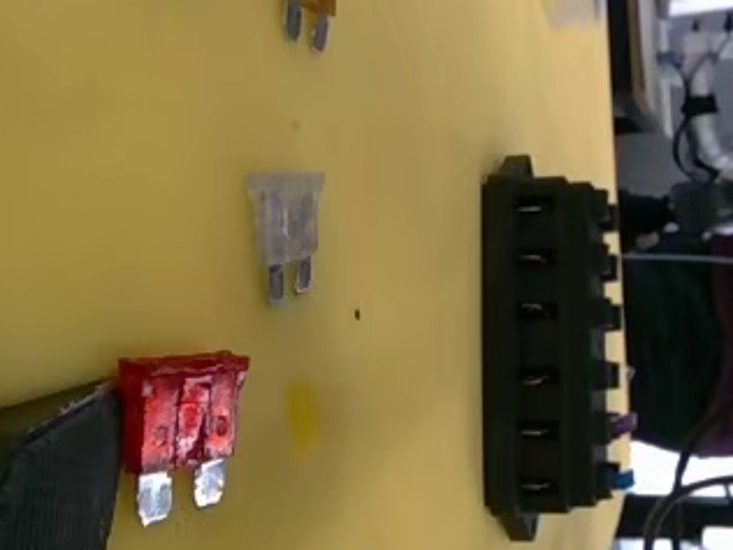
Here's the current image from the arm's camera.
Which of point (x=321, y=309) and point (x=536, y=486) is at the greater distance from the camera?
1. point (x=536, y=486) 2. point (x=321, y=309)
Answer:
1
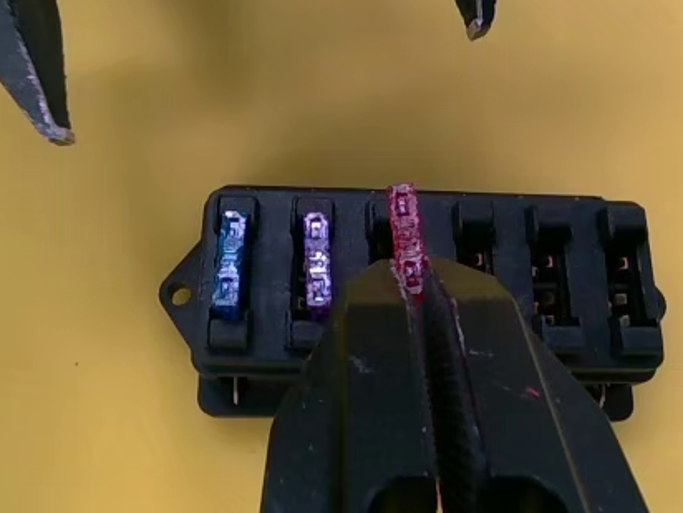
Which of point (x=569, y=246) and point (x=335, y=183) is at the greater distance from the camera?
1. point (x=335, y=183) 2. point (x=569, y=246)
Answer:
1
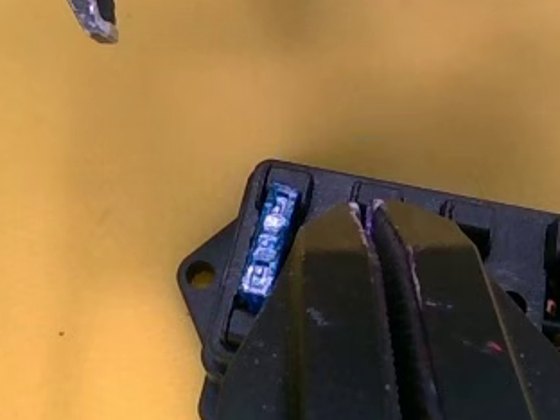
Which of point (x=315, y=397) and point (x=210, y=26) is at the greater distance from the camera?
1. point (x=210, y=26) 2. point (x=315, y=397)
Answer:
1
